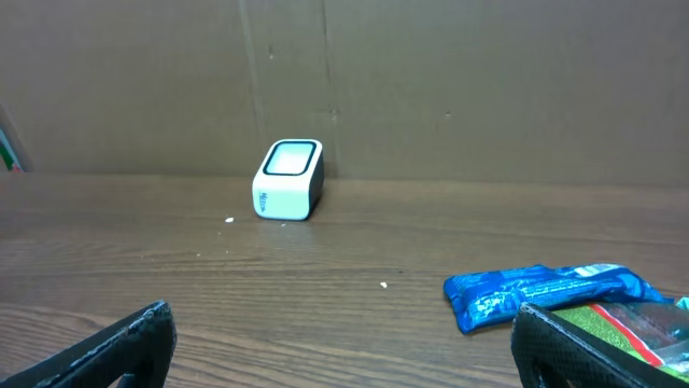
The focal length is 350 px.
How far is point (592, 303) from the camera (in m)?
0.314
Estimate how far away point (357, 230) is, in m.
0.487
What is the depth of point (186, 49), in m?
0.622
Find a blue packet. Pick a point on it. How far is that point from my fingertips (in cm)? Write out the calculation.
Where the fingertips would meet: at (340, 320), depth ≈ 9.5 cm
Blue packet: at (487, 294), depth ≈ 32.0 cm
Ahead = object depth - fingertip depth = 32.0 - 9.5 = 22.5 cm
Right of the fingertips ≈ 13.4 cm
Down from the fingertips ≈ 5.9 cm
Distance = √(ahead² + right² + down²) = √(22.5² + 13.4² + 5.9²) = 26.8 cm
